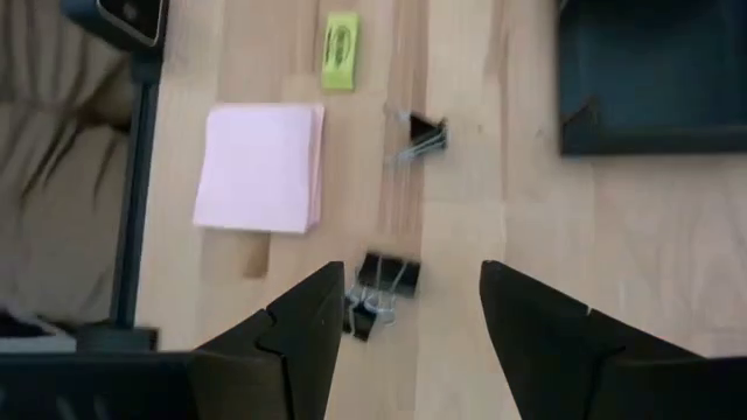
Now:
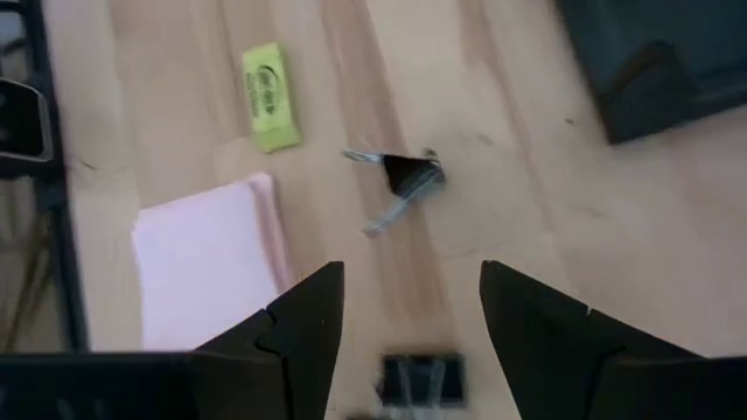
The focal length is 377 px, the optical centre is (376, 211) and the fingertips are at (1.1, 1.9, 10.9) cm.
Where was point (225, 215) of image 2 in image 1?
[285, 127]
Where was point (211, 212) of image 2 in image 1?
[274, 122]
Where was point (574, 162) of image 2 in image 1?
[534, 160]
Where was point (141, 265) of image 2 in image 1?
[207, 149]
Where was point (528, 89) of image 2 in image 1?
[519, 103]
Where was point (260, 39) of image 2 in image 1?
[345, 6]
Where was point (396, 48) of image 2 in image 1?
[440, 47]
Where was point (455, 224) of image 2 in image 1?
[443, 179]
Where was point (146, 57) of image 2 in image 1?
out of view
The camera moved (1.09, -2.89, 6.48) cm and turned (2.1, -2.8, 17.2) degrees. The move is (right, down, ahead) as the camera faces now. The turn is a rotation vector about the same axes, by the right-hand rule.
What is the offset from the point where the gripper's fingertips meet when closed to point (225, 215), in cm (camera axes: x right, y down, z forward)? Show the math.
Same point in image 1: (285, 127)
Lens distortion: small
Without the rotation = (285, 127) rotated by (-2.1, 2.8, -17.2) degrees = (286, 169)
Parallax in x = 286 - 225 = 61 px
Pixels from centre = 286 - 376 = -90 px
Depth = (focal length * move right - pixels from centre * move ahead) / parallax = (377 * 1.09 - (-90) * 6.48) / 61 = (410.93 - (-583.2)) / 61 = 994.13 / 61 = 16.3 cm
Right of the camera = (x - centre x) * depth / focal length = (225 - 376) * 16.3 / 377 = -6.5 cm
Down from the camera = (y - centre y) * depth / focal length = (215 - 211) * 16.3 / 377 = 0.2 cm
From the fingertips = (right, down, depth) - fingertips = (-6.5, 0.2, 16.3) - (1.1, 1.9, 10.9) = (-7.6, -1.7, 5.4) cm
Between the fingers? no
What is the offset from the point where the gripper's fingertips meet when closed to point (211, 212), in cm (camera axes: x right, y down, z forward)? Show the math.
Same point in image 1: (274, 122)
Lens distortion: small
Without the rotation = (274, 122) rotated by (-2.1, 2.8, -17.2) degrees = (275, 168)
Parallax in x = 275 - 211 = 64 px
Pixels from centre = 275 - 376 = -101 px
Depth = (focal length * move right - pixels from centre * move ahead) / parallax = (377 * 1.09 - (-101) * 6.48) / 64 = (410.93 - (-654.48)) / 64 = 1065.41 / 64 = 16.6 cm
Right of the camera = (x - centre x) * depth / focal length = (211 - 376) * 16.6 / 377 = -7.3 cm
Down from the camera = (y - centre y) * depth / focal length = (212 - 211) * 16.6 / 377 = 0.0 cm
From the fingertips = (right, down, depth) - fingertips = (-7.3, 0.0, 16.6) - (1.1, 1.9, 10.9) = (-8.4, -1.9, 5.7) cm
Between the fingers? no
